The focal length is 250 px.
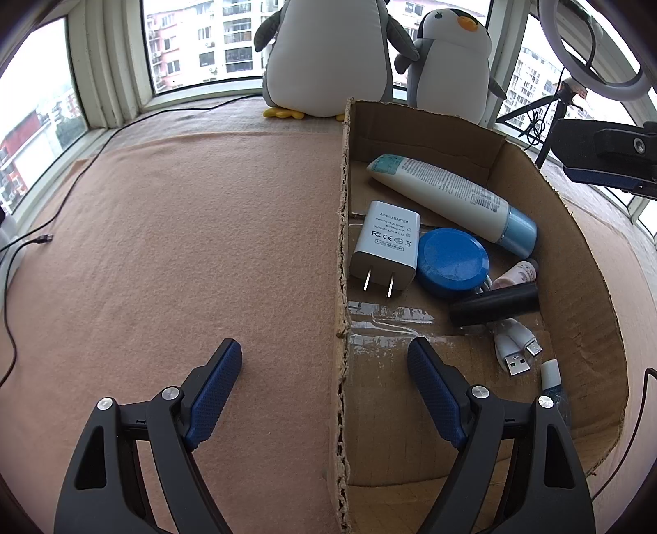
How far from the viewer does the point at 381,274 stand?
5.20 inches

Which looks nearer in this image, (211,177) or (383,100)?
(211,177)

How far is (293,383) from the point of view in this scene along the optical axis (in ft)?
0.37

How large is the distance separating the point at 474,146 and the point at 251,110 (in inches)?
11.99

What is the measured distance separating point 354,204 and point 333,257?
4.8cm

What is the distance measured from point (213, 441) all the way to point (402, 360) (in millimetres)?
103

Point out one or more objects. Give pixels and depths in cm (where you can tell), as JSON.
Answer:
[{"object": "black cylinder", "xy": [492, 304], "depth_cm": 10.6}, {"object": "open cardboard box", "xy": [575, 263]}, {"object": "ring light", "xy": [591, 49]}, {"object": "white USB cable", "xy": [513, 349]}, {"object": "blue round lid", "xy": [451, 261], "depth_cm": 13.4}, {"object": "white power adapter", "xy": [386, 246], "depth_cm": 12.9}]

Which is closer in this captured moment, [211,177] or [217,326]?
[217,326]

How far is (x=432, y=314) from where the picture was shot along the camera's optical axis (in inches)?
5.18

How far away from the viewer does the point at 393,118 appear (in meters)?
0.18

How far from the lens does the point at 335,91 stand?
25.0 cm

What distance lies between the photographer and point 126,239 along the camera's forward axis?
157mm

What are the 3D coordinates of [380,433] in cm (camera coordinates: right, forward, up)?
(2.7, 9.7, -7.4)

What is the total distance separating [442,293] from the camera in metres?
0.13

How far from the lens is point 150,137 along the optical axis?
0.27 m

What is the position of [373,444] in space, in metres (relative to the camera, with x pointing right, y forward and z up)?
(0.023, 0.094, -0.078)

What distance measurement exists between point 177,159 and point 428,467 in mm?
332
